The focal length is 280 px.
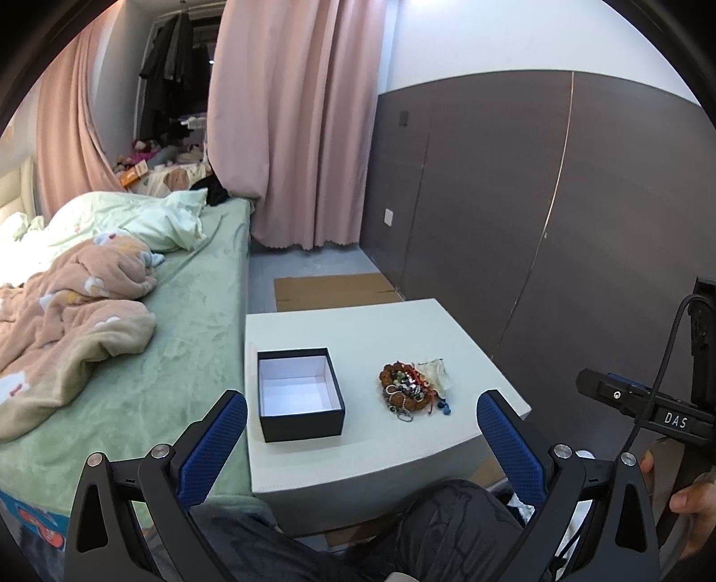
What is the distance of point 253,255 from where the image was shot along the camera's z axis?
5.836ft

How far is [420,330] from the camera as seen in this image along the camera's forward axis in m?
0.56

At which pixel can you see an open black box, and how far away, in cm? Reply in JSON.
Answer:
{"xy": [299, 393], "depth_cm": 38.7}

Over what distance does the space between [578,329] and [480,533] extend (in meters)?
0.59

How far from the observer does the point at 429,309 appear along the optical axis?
62.4cm

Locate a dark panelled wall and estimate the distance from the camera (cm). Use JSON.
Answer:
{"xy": [560, 202], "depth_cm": 57.5}

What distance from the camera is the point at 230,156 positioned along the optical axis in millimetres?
1231

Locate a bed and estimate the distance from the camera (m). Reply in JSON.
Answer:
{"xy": [193, 314], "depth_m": 0.508}

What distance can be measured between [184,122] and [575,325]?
2.25 metres

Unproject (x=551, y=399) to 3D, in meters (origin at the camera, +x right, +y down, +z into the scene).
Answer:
(0.580, 0.269, 0.661)

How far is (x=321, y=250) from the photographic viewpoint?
1.97 m

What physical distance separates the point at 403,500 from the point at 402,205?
1.36 metres

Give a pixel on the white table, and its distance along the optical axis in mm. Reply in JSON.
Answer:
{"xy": [367, 327], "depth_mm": 547}

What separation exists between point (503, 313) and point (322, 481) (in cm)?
80.5

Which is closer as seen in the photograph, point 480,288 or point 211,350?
point 211,350

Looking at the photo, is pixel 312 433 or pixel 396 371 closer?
pixel 312 433

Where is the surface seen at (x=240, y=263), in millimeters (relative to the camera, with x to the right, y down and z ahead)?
(-354, -140, 747)

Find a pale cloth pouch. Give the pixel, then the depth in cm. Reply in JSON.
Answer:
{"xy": [433, 375], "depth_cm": 39.9}

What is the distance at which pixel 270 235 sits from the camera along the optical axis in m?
1.73

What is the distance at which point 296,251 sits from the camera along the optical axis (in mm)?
1915

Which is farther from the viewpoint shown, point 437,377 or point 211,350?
point 211,350

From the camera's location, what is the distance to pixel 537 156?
0.60 metres
